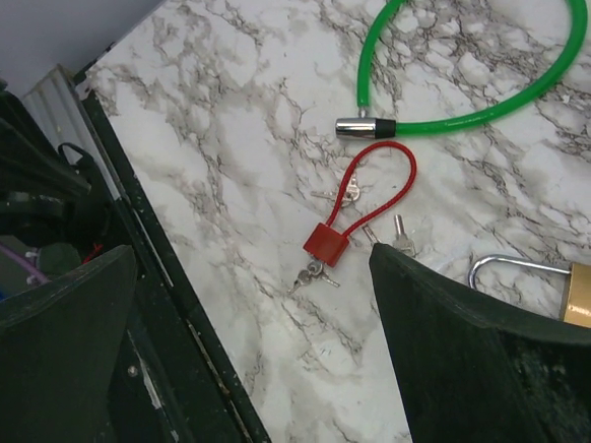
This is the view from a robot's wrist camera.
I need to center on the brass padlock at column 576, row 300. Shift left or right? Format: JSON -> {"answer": "right"}
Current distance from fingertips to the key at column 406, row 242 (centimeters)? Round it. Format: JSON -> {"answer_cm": 26}
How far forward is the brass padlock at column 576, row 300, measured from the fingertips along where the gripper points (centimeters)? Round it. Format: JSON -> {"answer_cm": 5}
